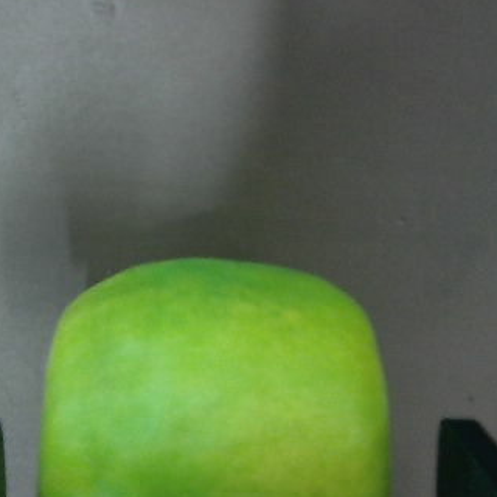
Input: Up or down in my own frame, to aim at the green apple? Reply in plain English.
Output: Up from the camera's view.
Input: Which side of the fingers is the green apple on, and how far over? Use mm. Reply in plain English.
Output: My estimate is 4 mm to the left.
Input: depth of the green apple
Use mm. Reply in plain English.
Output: It's about 124 mm away.
